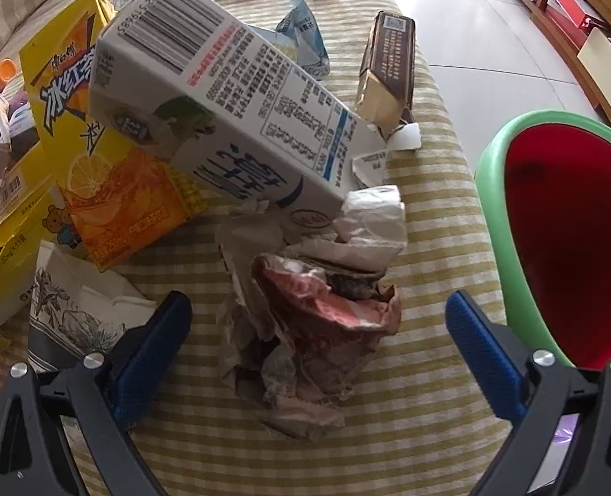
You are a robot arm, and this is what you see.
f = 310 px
Could you check if the crumpled reddish wrapper at (x=321, y=313) is closer to the camera than 5 cm?

no

How far off is the spot at (x=267, y=125) from whoever took this picture?

Looks like 8.4 cm.

How far off is the spot at (x=345, y=300) from whoever took this picture?

9.1 cm, roughly.

Which one is deeper in the image, the spot at (x=148, y=81) or the spot at (x=72, y=80)?

The spot at (x=72, y=80) is the more distant one.

Can you tell how far the spot at (x=202, y=10) is from the camera?

It's 6.8 cm away.

In this image, which is closer: the spot at (x=138, y=429) or the spot at (x=199, y=130)?

The closer one is the spot at (x=199, y=130).

Straight-line distance, the spot at (x=138, y=429) to the crumpled reddish wrapper at (x=321, y=313)?

Best guess: 12.4 cm.

how far is it the spot at (x=345, y=300) to the spot at (x=199, y=130)

~6.5 cm

